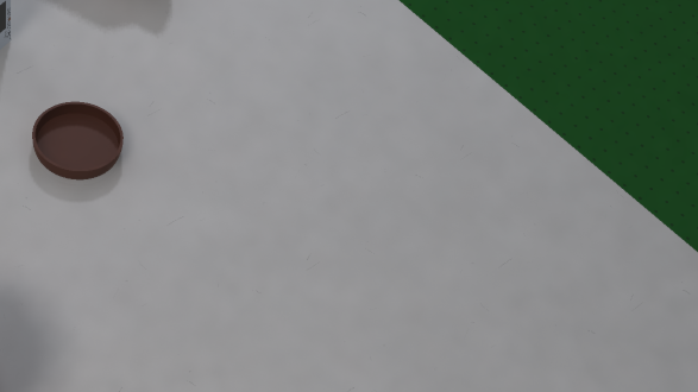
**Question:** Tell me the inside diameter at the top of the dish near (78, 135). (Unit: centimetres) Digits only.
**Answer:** 5.6

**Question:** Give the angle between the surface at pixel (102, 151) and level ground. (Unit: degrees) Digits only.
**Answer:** 0

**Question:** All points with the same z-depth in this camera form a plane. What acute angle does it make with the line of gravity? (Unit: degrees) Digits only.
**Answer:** 50

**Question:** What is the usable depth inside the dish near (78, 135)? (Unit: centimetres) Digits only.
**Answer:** 0.9

